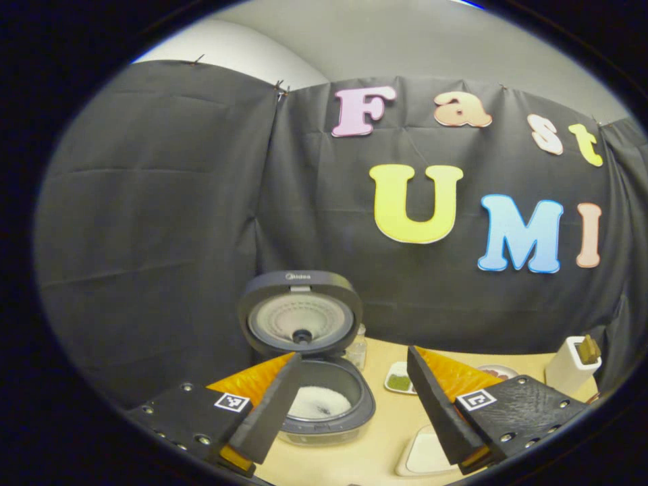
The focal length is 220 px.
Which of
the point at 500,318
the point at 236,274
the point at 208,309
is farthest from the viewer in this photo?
the point at 236,274

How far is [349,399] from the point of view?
37.2 cm

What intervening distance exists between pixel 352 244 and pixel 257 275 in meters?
0.484

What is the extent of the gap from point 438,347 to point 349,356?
46.0 centimetres

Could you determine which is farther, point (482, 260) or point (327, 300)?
point (482, 260)

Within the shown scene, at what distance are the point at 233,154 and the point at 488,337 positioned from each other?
1430 millimetres

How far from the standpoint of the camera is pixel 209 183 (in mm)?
793

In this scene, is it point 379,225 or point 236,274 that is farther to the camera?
point 236,274

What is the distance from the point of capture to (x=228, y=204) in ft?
2.860

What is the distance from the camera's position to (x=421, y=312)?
2.412ft

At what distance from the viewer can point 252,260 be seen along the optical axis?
969 mm

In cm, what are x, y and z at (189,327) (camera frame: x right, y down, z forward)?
(-58.4, 38.5, 71.0)

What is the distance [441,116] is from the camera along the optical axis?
63.1cm

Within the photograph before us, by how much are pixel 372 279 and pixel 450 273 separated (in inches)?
11.93

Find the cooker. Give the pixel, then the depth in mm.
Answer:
[320, 397], 397 mm

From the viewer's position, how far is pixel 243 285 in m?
0.926

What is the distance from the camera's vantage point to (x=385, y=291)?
2.614 feet

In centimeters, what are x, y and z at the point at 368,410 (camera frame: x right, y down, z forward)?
(6.6, 34.8, 27.1)
